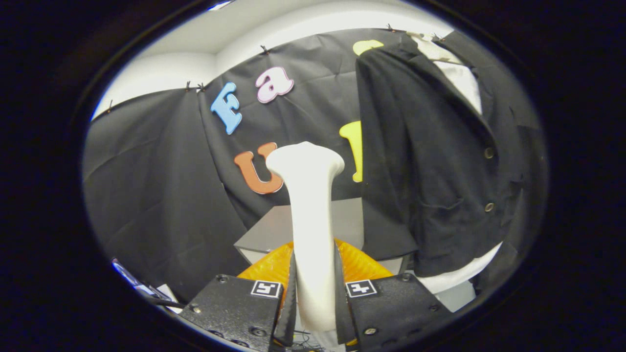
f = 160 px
Q: How far is the black jacket located at (x=430, y=156) away from point (x=239, y=216)?
A: The black jacket located at (x=430, y=156) and point (x=239, y=216) sit about 102.4 centimeters from each other.
Q: Depth estimate for the black jacket located at (x=430, y=156), please.
A: In camera coordinates, the black jacket located at (x=430, y=156) has a depth of 20.4 centimeters.
Q: What's the difference between how far point (x=368, y=152) is and how far point (x=396, y=76) is from the camera?
A: Point (x=368, y=152) is more remote from the camera than point (x=396, y=76) by 12.2 centimeters.
